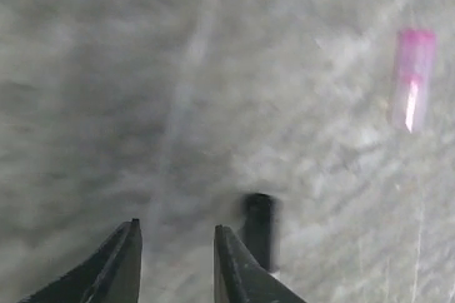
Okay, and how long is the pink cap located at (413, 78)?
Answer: About 1.7 in.
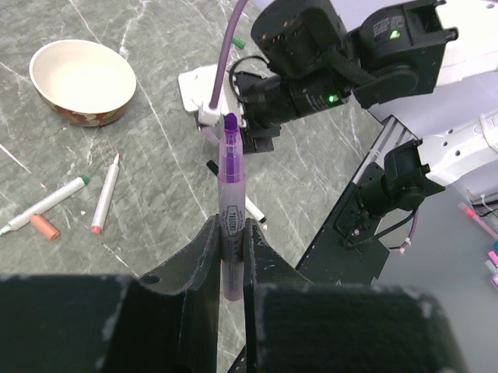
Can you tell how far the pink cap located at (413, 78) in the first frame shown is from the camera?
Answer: Its depth is about 8.0 in.
